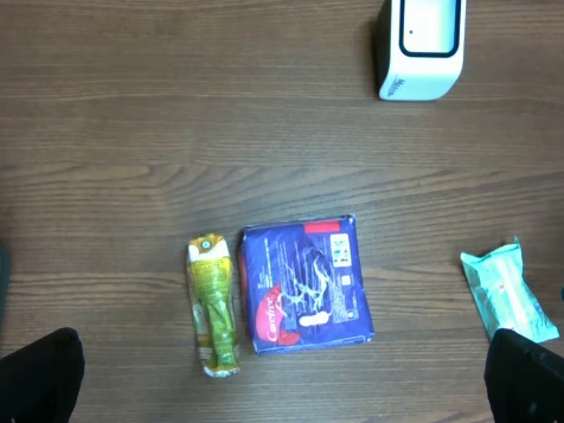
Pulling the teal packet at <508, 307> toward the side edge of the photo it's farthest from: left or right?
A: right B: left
B
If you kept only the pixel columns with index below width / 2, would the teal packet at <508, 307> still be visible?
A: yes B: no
B
